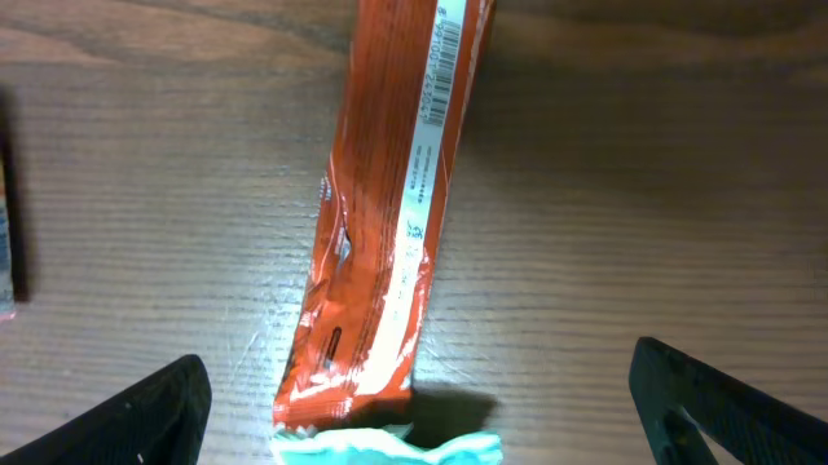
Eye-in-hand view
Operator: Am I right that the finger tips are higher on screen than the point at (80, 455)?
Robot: Yes.
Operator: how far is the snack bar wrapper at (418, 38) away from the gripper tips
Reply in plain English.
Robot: 0.112 m away.
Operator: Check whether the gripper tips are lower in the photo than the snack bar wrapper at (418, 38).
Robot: Yes.
